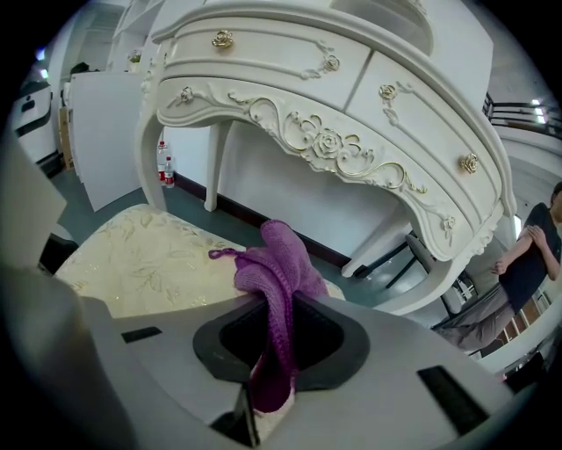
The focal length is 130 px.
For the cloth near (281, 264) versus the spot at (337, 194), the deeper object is the spot at (337, 194).
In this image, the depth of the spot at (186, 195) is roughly 79.7 centimetres.
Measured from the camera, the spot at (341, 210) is 64.8 centimetres away.
